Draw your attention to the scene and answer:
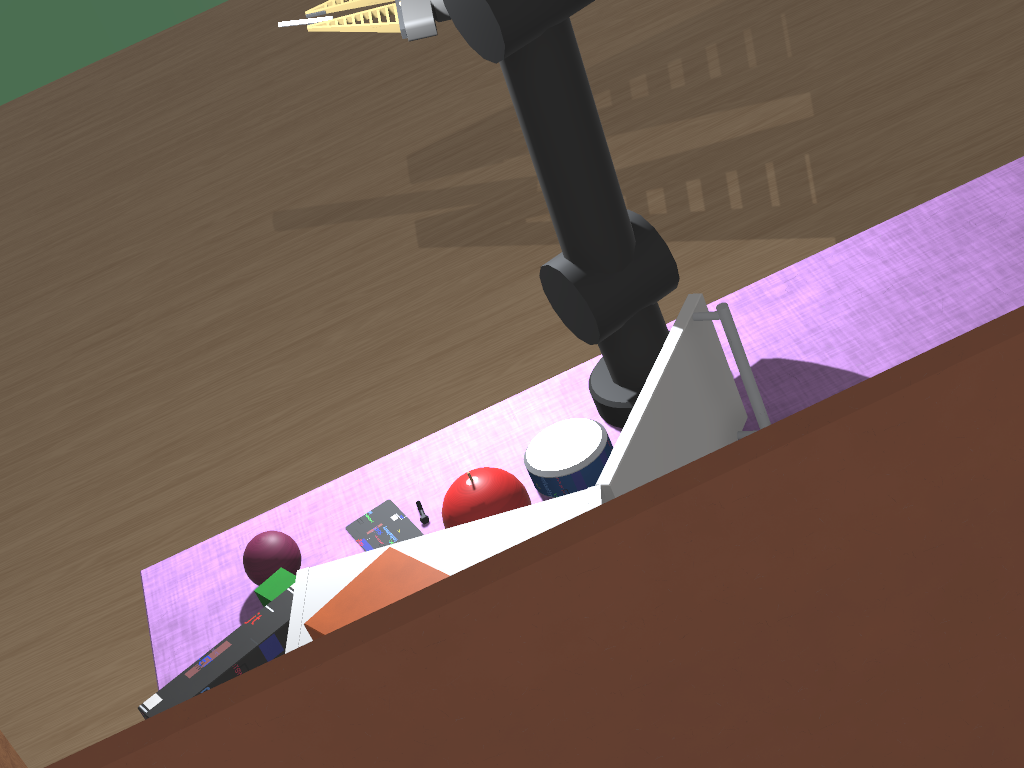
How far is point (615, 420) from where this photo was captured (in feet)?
6.163

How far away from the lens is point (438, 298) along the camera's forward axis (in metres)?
4.065

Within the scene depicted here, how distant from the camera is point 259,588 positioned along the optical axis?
1.830m

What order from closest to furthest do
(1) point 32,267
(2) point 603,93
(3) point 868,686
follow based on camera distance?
(3) point 868,686 < (2) point 603,93 < (1) point 32,267

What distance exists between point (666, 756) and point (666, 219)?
3004mm

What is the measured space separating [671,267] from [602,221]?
0.326 feet

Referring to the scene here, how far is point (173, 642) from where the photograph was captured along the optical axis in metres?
1.871

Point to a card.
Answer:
(382, 527)

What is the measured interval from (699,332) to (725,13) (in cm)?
305.6

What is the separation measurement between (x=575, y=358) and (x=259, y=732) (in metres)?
2.756

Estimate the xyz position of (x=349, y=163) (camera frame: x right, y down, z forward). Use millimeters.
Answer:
(-401, -544, 4733)

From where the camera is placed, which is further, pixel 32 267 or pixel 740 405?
pixel 32 267

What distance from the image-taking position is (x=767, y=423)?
1.776 m

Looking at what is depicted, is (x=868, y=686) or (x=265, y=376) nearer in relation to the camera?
(x=868, y=686)

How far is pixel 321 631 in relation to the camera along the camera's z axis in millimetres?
1501

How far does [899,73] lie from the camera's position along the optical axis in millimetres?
4123

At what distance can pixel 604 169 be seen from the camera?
1.726 metres

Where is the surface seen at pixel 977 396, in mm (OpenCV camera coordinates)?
(237, 6, 977)
